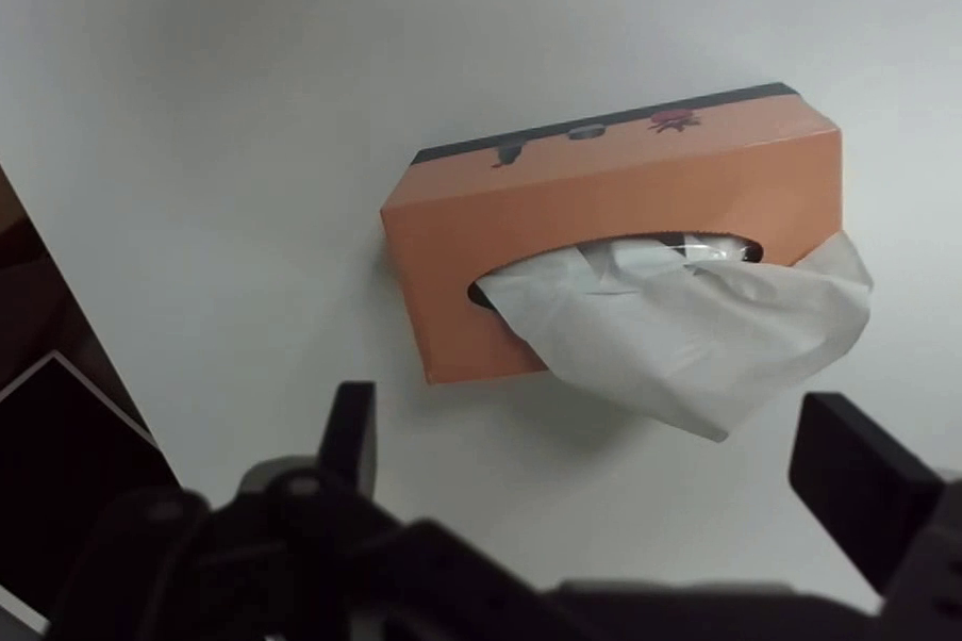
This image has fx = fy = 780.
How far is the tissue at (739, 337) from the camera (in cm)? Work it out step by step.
True size ≈ 16.2 cm
Edge pixels: (527, 343), (859, 334)
Size in the image = √((859 − 527)² + (343 − 334)²) = 332 px
Distance from the camera = focal length × true size / size in the image = 780 × 16.2 / 332 = 38.1 cm
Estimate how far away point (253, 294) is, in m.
0.62
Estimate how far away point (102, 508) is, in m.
1.34
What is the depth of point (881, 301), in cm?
54.8
